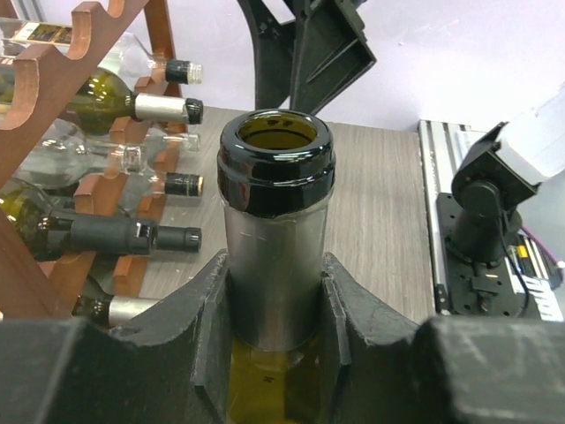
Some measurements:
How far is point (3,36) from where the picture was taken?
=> about 45 centimetres
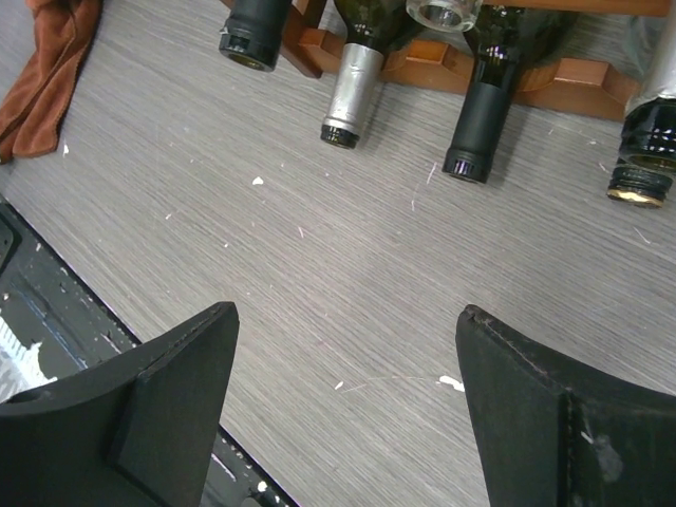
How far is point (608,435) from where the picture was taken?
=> about 6 centimetres
